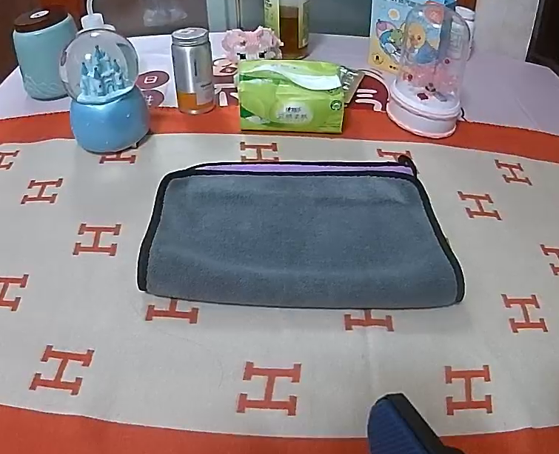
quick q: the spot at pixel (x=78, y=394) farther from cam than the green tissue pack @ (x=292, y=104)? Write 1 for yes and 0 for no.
0
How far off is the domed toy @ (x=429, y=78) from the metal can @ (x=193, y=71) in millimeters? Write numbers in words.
three hundred fourteen millimetres
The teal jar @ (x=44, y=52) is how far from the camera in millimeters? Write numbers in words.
five hundred ninety millimetres
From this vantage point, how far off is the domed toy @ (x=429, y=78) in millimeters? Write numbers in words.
five hundred seventy millimetres
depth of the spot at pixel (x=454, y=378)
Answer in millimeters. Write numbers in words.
three hundred sixty millimetres
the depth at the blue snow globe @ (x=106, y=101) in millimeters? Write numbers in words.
five hundred millimetres
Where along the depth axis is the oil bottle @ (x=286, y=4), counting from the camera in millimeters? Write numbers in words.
six hundred seventy-four millimetres
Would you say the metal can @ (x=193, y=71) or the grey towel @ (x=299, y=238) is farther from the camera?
the metal can
